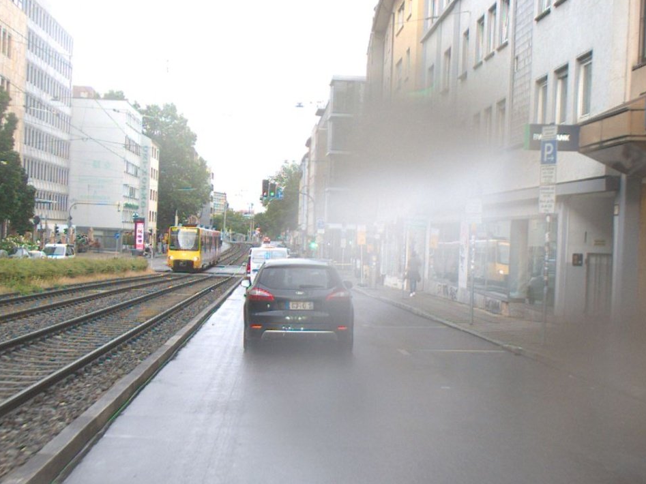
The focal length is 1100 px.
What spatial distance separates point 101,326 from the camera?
23111 mm

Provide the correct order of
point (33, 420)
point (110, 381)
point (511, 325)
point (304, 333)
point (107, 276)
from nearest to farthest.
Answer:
point (33, 420), point (110, 381), point (304, 333), point (511, 325), point (107, 276)

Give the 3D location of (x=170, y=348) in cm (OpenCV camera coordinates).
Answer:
(-234, 155, 1684)

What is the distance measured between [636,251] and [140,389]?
11.5 m

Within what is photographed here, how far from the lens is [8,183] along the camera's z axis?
6683cm

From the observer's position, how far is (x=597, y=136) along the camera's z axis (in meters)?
19.0

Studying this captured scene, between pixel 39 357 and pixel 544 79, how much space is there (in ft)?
48.1

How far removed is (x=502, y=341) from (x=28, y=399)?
37.0 ft

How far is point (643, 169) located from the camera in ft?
67.8

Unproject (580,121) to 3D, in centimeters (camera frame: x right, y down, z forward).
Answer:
(538, -240, 2319)

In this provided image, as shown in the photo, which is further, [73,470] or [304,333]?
[304,333]

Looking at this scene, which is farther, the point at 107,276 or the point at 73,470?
the point at 107,276

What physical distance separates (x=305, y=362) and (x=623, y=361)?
4.58m

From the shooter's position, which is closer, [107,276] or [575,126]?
[575,126]

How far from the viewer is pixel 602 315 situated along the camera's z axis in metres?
24.2

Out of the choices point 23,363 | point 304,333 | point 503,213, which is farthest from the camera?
point 503,213

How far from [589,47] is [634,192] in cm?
344

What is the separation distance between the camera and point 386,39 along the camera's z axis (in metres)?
72.3

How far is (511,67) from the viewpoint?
2950 centimetres

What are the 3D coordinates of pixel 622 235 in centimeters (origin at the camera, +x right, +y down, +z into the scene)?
(563, -11, 2083)

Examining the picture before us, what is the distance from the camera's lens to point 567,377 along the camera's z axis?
15.0m

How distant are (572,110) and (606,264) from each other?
340 centimetres

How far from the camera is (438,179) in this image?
4336 centimetres
